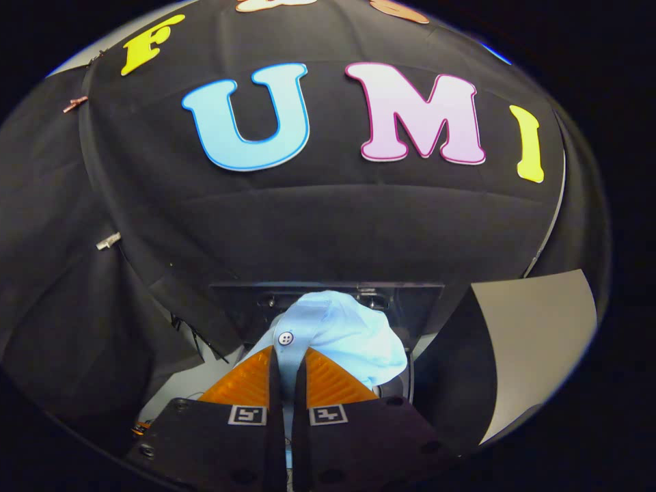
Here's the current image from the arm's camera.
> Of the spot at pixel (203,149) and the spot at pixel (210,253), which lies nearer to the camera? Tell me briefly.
It's the spot at pixel (203,149).
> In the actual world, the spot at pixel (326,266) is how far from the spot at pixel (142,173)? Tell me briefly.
My estimate is 28.8 in.
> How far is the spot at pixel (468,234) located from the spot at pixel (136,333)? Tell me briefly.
About 56.6 in, straight-line.
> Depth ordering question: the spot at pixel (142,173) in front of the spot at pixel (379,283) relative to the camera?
no
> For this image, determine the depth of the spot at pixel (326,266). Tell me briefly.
The spot at pixel (326,266) sits about 27.7 in away.
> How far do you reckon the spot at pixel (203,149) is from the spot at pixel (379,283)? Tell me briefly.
Straight line: 22.8 in.
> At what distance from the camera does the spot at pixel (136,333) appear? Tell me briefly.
Estimated at 25.4 in.
